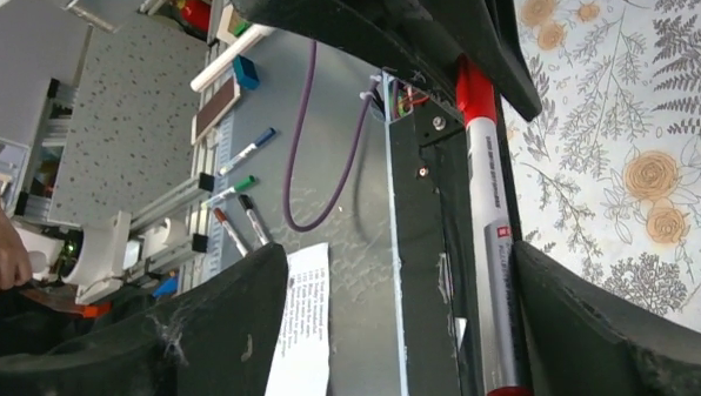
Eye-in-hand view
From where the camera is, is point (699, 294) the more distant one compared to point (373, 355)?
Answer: no
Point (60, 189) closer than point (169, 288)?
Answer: no
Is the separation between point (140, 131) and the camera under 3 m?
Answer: yes
